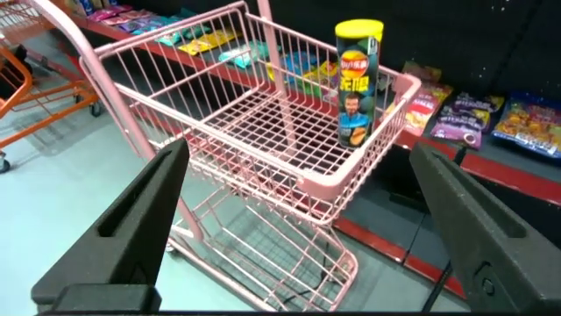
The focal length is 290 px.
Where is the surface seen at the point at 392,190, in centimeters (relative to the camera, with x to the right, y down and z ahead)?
(41.0, 9.7, 105.6)

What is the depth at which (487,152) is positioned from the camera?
0.651 meters

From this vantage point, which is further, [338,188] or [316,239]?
[316,239]

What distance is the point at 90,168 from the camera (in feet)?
4.549

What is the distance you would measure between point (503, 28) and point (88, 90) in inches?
80.32

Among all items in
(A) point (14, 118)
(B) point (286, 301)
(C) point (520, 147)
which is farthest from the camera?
(A) point (14, 118)

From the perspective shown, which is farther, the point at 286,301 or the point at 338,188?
the point at 286,301

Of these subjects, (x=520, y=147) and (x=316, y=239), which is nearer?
(x=520, y=147)

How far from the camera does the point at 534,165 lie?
2.030 feet

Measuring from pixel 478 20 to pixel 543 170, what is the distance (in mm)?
416

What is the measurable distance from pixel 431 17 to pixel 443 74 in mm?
174

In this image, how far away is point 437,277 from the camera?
2.925 feet

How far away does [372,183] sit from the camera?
1.114 m

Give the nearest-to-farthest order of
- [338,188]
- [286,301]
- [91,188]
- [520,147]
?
[338,188]
[520,147]
[286,301]
[91,188]

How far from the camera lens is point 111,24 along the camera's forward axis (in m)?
1.310

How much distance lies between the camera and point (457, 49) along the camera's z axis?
80.3 cm

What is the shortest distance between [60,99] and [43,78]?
0.398m

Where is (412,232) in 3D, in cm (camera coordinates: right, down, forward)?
(44.9, 23.2, 97.6)

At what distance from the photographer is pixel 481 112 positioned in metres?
0.741

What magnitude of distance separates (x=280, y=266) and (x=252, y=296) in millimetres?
159

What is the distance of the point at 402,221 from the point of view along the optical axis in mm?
1004

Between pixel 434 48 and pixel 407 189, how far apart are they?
1.595ft

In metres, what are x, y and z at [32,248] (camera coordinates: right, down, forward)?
(-1.009, 0.335, 1.119)
